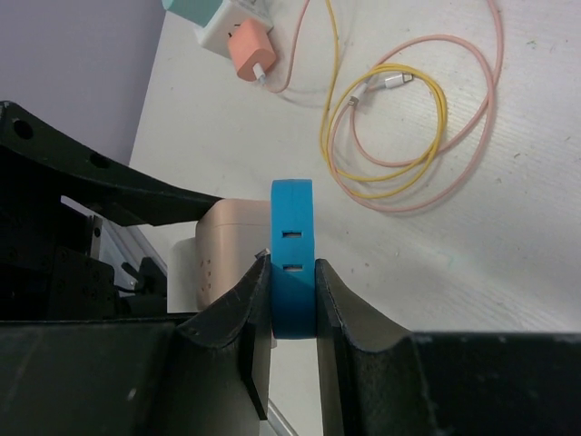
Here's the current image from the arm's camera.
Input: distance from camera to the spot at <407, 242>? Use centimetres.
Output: Approximately 27.4 cm.
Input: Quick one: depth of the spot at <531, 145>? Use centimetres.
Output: Approximately 22.0 cm.
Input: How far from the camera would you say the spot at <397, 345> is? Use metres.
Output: It's 0.035 m away.
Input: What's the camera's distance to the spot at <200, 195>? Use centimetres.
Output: Approximately 19.3 cm.
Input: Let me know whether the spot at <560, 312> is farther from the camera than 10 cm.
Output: Yes
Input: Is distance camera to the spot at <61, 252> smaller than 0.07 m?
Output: No
